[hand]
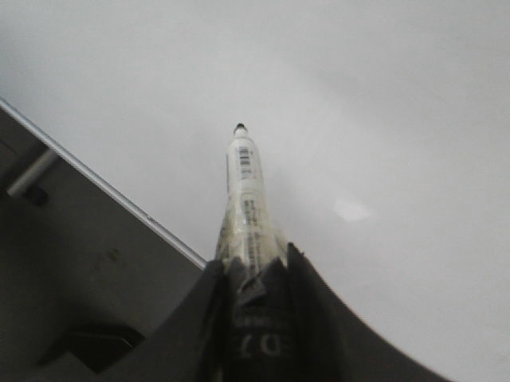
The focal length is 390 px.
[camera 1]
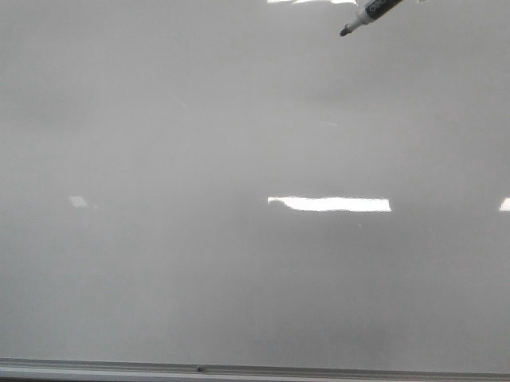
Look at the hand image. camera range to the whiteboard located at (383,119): 27.6 cm
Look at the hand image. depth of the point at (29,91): 50.7 cm
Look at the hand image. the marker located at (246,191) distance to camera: 19.8 cm
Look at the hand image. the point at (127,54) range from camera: 38.1 cm
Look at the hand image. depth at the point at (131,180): 47.7 cm
